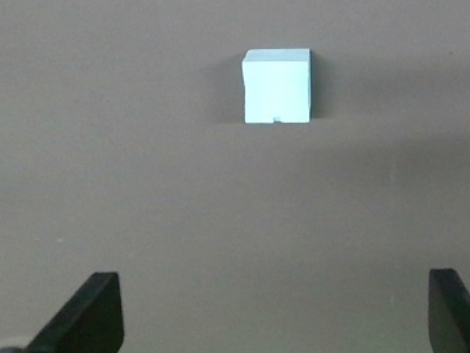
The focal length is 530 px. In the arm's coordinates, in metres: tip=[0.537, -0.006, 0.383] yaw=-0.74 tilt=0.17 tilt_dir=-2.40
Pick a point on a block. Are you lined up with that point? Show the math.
Block: pixel (274, 72)
Going straight down, the gripper lands at: (304, 81)
Gap right in the image ≈ -0.027 m
Gap up in the image ≈ 0.008 m
Image right, in the arm's axes = (cos(yaw), sin(yaw)) = (cos(-0.74), sin(-0.74)) = (0.738, -0.674)
Image up, in the arm's axes = (-sin(yaw), cos(yaw)) = (0.674, 0.738)
Move = gap right · image right + gap up · image up = -0.027 · (0.738, -0.674) + 0.008 · (0.674, 0.738) = (-0.015, 0.024) m
Goal = tip + move = (0.537, -0.006) + (-0.015, 0.024) = (0.522, 0.018) m
Length of the move = √((-0.015)² + 0.024²) = 0.028 m
Lined up (within 0.02 m)? 0.028 ≥ 0.02, so no
